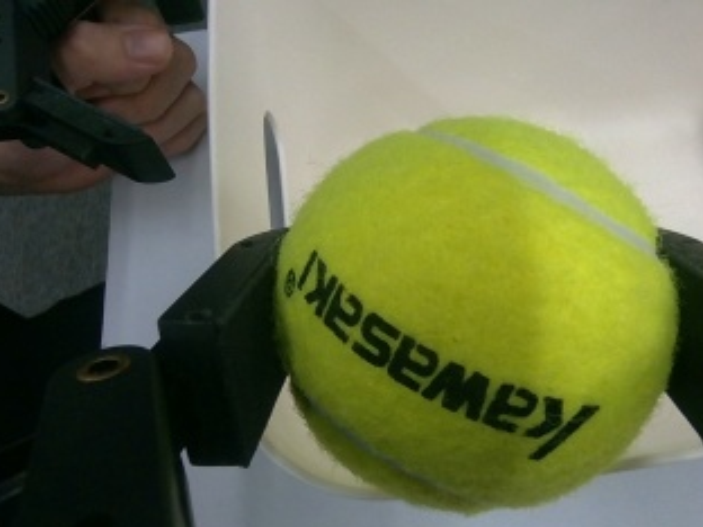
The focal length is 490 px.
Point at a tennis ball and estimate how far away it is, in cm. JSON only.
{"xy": [476, 296], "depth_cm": 6.5}
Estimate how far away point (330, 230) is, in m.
0.074
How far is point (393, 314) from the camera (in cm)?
6.7
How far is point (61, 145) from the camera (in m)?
0.155
